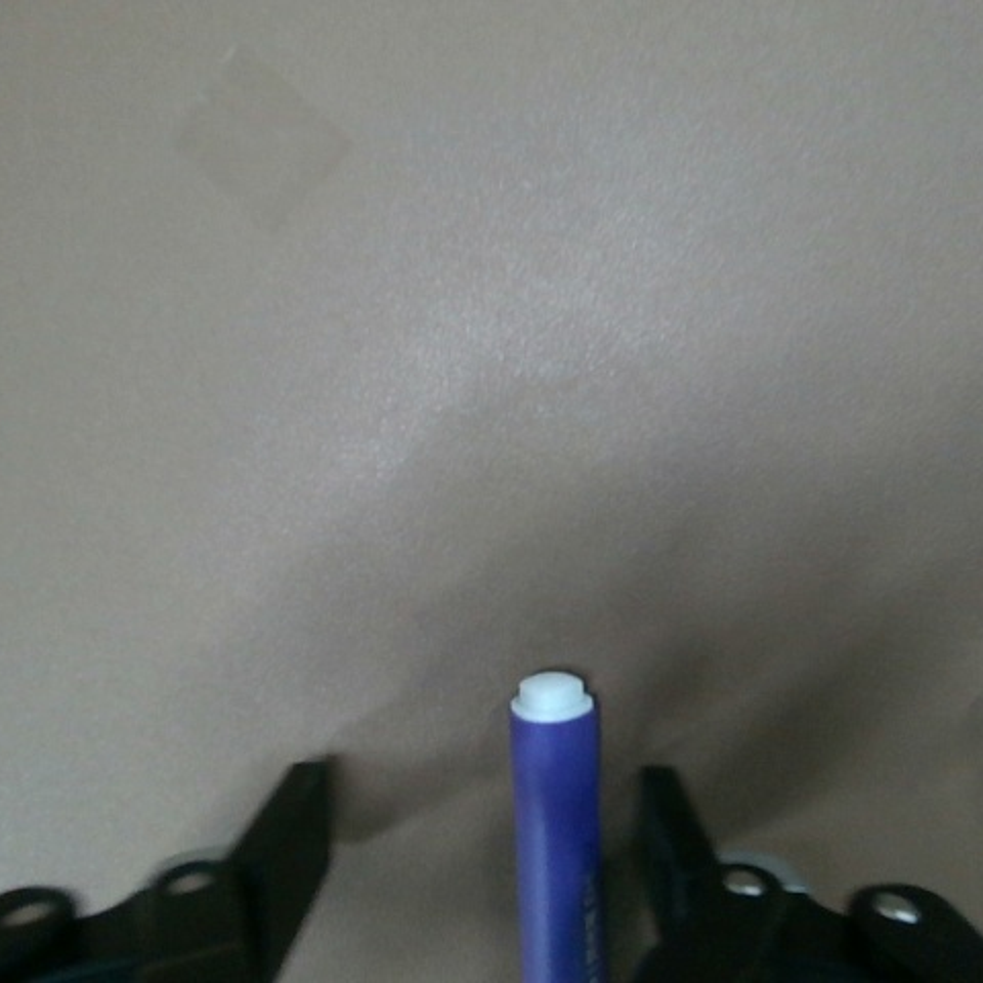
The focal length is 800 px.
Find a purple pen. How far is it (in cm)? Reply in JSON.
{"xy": [553, 715], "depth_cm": 13.5}
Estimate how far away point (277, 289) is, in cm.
14.6
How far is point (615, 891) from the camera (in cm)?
14.8
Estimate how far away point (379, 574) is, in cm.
14.7
